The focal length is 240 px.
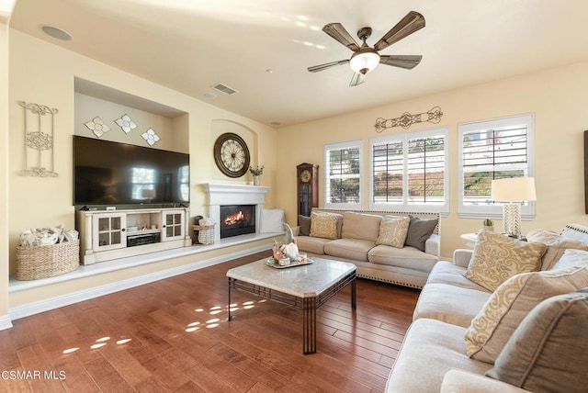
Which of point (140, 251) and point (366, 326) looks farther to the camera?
point (140, 251)

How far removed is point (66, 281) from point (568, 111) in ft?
20.6

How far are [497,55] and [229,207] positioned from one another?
15.3ft

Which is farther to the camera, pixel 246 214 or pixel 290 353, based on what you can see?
pixel 246 214

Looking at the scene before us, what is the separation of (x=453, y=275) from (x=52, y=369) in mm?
3038

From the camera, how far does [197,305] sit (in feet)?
8.21

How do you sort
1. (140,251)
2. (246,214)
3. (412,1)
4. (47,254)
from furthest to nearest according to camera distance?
(246,214) → (140,251) → (47,254) → (412,1)

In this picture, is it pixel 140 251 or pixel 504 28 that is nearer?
pixel 504 28

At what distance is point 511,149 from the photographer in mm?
3385

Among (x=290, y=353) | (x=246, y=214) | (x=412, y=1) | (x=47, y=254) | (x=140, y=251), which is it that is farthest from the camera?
(x=246, y=214)

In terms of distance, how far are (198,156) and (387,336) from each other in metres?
3.83

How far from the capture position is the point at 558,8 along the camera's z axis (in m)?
2.12

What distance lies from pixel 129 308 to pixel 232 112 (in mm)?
3677

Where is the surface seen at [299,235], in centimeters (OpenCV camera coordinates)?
(10, 67, 411)

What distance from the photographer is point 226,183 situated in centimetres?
479

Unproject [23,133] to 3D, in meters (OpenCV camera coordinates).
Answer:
(-2.86, -0.67, 2.52)

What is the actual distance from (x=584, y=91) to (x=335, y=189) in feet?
11.8

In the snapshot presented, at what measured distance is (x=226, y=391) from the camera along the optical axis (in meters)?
1.40

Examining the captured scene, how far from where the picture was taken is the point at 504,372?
2.47ft

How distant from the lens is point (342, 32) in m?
2.02

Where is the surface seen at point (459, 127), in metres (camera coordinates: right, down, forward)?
(2.58, -1.08, 3.71)

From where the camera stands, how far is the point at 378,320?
2191 mm

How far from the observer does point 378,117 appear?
14.5ft
